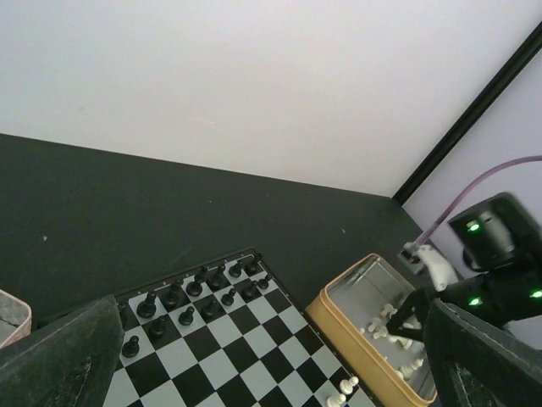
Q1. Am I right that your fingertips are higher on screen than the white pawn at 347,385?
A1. Yes

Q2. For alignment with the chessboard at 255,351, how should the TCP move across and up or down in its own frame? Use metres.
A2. Left 0.023 metres, down 0.239 metres

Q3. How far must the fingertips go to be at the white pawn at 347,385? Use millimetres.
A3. About 348 millimetres

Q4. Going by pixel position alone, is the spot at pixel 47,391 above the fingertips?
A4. No

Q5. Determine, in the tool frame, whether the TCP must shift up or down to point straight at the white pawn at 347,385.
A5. Down

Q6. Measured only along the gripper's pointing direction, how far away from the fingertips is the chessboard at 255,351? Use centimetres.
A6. About 19.4 centimetres

